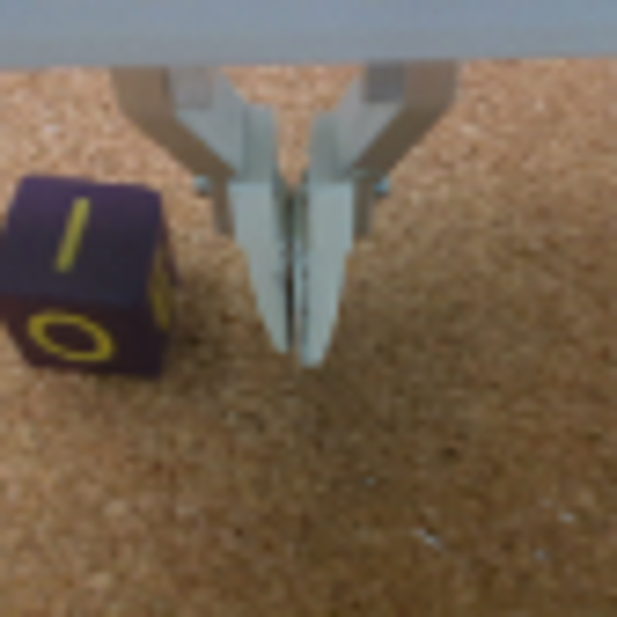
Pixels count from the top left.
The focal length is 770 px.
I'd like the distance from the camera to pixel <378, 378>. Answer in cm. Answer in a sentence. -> The distance from the camera to pixel <378, 378> is 20 centimetres.
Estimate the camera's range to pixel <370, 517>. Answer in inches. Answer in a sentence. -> In this image, the depth of pixel <370, 517> is roughly 7 inches.
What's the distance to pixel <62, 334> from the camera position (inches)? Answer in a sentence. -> Pixel <62, 334> appears at a camera distance of 7 inches.
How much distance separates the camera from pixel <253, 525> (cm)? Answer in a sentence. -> The camera is separated from pixel <253, 525> by 18 centimetres.
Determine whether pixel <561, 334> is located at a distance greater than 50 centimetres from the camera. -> Nope
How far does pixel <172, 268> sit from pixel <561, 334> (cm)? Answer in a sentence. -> The distance of pixel <561, 334> from pixel <172, 268> is about 11 centimetres.
